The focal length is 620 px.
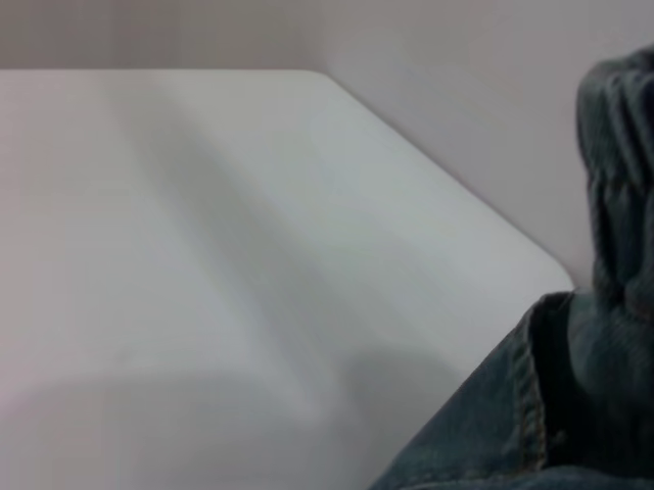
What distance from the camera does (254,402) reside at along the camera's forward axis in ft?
0.946

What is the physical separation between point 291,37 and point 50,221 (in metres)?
0.419

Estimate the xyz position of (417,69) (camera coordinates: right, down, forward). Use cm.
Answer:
(7.4, -15.6, 54.9)

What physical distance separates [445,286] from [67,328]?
223mm

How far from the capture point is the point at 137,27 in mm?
636

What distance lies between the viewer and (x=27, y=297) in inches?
12.38

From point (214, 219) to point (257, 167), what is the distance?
8.5cm

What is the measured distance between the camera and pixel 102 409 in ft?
0.882

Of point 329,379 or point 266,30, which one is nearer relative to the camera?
point 329,379

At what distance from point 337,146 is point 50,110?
23.0 cm

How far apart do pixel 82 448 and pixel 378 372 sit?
0.471 feet

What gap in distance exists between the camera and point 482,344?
35.7cm

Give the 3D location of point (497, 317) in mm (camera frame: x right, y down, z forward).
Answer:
(100, 44, 382)

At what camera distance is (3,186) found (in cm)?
38.9

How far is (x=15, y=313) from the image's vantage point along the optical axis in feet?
0.999

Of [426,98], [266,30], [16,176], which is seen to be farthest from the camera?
[266,30]

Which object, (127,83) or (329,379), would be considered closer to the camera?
(329,379)

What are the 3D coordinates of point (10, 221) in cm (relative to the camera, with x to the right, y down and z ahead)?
(-18.7, -1.5, 36.2)

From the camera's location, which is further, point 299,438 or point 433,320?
point 433,320

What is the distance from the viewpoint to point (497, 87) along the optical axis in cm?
47.2

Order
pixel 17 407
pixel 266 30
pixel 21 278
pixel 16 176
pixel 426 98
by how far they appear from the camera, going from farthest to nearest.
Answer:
pixel 266 30 > pixel 426 98 > pixel 16 176 > pixel 21 278 > pixel 17 407

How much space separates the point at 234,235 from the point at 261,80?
0.932 ft

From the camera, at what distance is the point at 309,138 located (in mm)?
539
